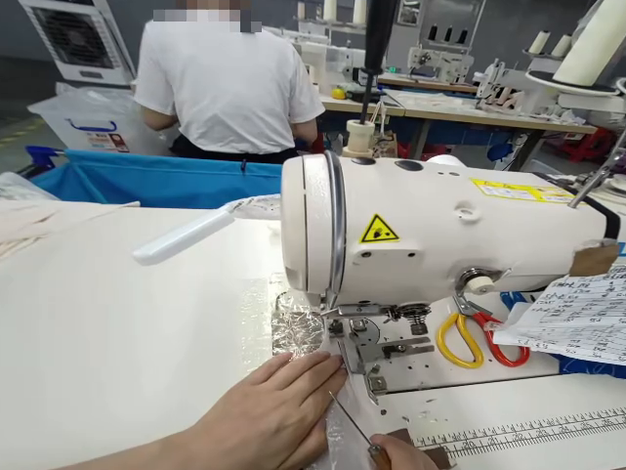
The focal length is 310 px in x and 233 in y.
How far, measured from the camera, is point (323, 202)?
16.5cm

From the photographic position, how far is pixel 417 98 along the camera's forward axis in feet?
5.109

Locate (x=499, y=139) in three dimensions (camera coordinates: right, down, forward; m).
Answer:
(1.051, -0.713, 1.750)

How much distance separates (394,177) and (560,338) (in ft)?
0.834

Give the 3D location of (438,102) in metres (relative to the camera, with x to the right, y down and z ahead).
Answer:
(0.603, -0.821, 1.571)

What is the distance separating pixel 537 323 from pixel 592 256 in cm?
9.6

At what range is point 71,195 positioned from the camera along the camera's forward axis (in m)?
0.820

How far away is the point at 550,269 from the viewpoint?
0.176 metres

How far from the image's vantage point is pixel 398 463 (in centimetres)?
16.4

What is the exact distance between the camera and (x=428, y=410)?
244 mm

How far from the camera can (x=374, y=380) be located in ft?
0.898

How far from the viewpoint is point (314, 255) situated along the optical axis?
0.548 ft

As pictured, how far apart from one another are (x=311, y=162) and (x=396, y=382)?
272 mm

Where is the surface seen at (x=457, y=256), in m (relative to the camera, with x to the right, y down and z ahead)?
(0.083, 0.016, 0.168)

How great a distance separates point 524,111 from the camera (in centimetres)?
155.4

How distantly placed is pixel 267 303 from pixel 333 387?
0.527 ft

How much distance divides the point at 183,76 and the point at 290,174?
0.915 m

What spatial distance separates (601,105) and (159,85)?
99.3 cm
